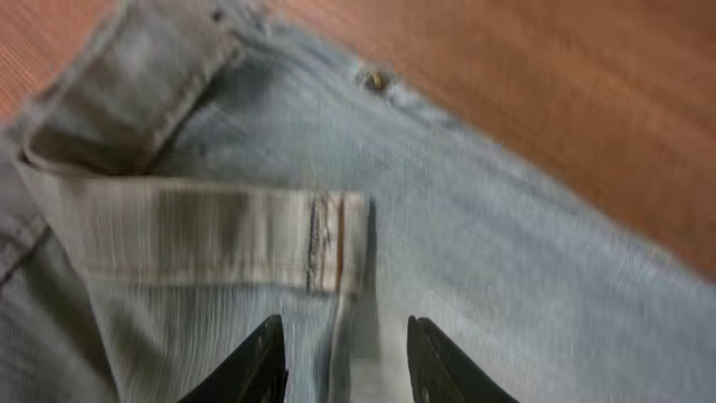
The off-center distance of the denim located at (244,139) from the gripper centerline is 5 centimetres left.
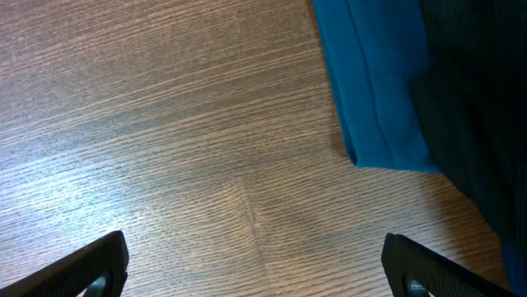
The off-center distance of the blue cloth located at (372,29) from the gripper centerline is 7 centimetres right.
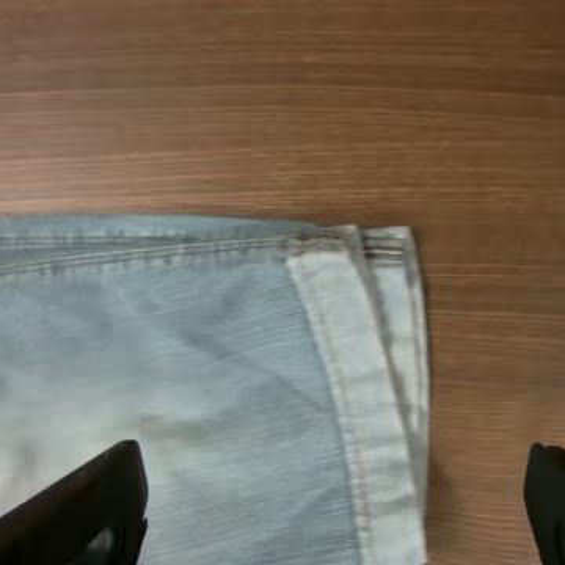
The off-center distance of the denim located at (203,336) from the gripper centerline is 9 centimetres left.
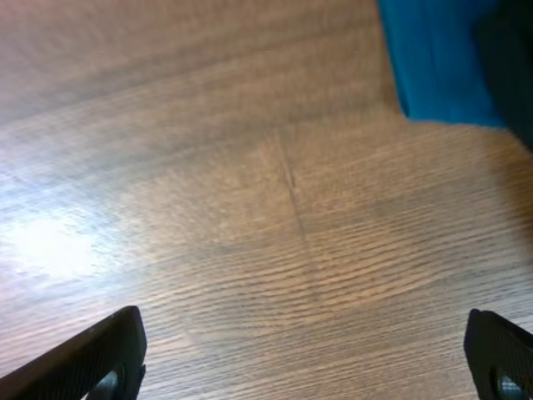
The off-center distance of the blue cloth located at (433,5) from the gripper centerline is 6 centimetres right.
